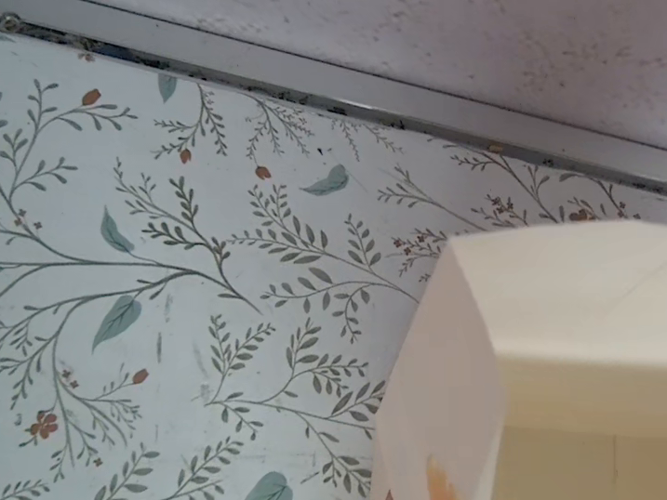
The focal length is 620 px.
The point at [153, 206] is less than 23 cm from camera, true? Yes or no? No.
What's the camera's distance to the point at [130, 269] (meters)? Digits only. 0.366
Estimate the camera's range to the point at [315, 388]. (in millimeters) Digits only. 343
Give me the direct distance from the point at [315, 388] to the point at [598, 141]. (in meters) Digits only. 0.226
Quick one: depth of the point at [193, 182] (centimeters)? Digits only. 37.8
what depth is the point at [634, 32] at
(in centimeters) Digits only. 32.0
